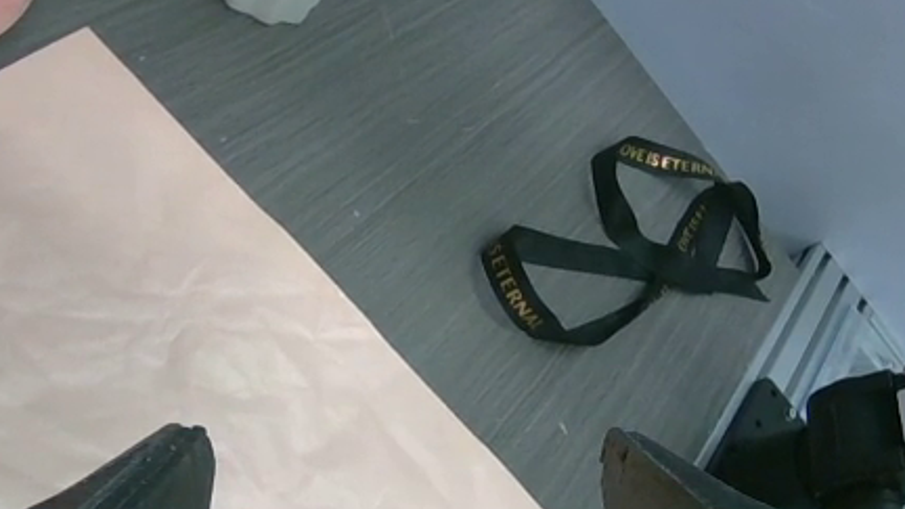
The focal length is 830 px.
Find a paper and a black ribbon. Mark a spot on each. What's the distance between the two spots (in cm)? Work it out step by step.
Paper: at (17, 281), depth ≈ 39.1 cm
Black ribbon: at (683, 262), depth ≈ 66.0 cm
Offset in the image plane ≈ 40.5 cm
Depth offset = 66.0 − 39.1 = 26.9 cm
Distance = √(offset in the image plane² + depth offset²) = √(40.5² + 26.9²) = 48.6 cm
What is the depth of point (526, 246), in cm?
57.2
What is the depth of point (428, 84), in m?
0.590
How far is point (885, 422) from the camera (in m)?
0.500
